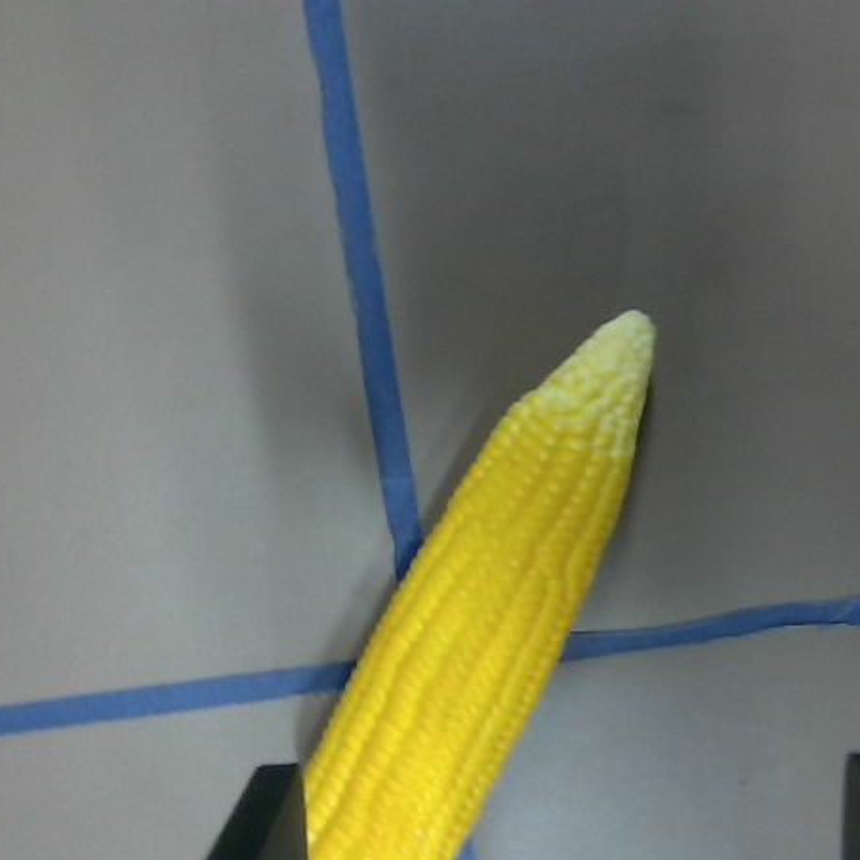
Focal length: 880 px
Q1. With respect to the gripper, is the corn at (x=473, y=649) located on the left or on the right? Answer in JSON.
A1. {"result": "left"}

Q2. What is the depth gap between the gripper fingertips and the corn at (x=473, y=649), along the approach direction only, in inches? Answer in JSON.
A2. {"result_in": 3.4}

